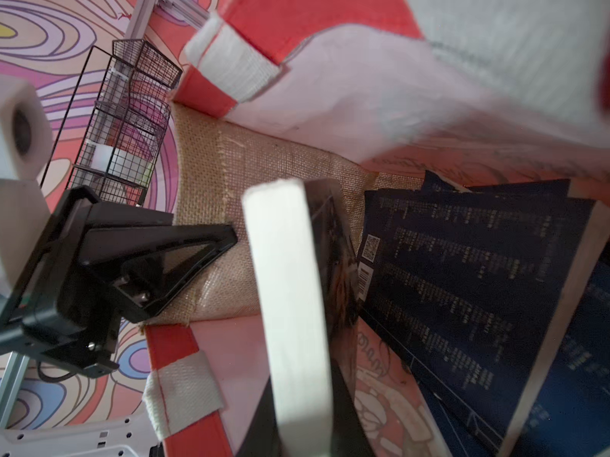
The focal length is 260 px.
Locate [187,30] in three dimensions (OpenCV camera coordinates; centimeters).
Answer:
(-29.8, -47.2, 65.4)

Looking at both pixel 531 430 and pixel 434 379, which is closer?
pixel 531 430

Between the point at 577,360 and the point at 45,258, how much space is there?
0.934 ft

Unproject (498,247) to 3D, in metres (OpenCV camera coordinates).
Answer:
(0.122, 0.011, 0.160)

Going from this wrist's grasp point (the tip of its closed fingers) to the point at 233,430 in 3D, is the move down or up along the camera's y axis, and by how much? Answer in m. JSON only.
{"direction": "down", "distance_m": 0.069}

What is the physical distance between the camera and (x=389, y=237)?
0.25 m

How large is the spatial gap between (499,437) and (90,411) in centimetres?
80.9

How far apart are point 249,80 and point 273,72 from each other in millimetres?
13

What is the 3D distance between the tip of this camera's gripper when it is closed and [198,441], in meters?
0.11

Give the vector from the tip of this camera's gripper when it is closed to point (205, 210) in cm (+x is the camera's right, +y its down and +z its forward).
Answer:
(-6.7, -6.2, 7.4)

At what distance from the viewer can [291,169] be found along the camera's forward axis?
0.21 metres

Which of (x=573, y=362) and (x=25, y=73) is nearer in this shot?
(x=573, y=362)

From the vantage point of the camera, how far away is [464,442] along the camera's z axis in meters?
0.16

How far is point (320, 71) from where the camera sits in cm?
11.3

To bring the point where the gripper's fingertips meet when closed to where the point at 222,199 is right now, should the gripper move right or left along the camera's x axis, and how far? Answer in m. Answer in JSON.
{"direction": "left", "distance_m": 0.057}

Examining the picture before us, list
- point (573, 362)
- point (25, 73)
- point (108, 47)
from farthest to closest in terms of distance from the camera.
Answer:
1. point (108, 47)
2. point (25, 73)
3. point (573, 362)

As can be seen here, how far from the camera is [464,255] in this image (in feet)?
0.58

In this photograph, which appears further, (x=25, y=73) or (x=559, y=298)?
(x=25, y=73)

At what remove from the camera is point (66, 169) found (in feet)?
1.77

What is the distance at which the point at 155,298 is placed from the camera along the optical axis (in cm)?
17.7

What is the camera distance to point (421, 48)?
0.08 metres

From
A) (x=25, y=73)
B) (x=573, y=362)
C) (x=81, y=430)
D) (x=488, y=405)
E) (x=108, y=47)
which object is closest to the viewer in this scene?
(x=573, y=362)

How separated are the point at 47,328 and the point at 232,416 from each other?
113 millimetres

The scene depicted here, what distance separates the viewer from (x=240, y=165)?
0.18 m

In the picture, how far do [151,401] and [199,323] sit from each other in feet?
0.20

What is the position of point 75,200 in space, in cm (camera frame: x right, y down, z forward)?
(-15.7, -1.8, 17.7)

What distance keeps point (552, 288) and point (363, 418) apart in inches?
5.38
